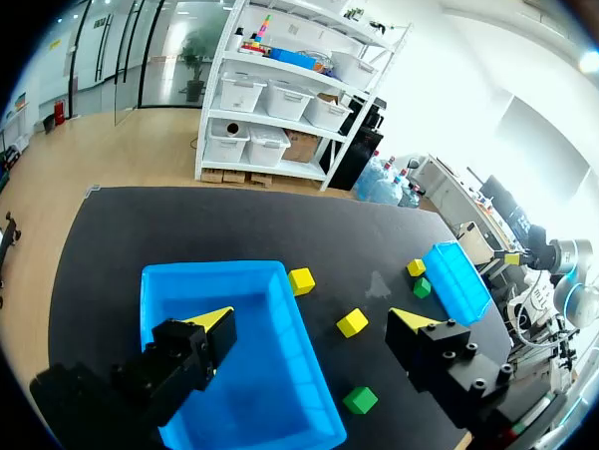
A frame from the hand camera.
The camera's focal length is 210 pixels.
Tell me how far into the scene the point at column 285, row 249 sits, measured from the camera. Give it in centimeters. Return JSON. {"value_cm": 35.9}
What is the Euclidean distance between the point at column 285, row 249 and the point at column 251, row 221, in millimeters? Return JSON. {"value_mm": 83}
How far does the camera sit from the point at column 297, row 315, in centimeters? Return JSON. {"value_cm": 21.7}
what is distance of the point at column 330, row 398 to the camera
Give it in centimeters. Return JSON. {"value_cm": 15.9}
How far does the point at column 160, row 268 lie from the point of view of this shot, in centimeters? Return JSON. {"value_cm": 19.0}
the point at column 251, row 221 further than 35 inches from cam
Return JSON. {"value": false}
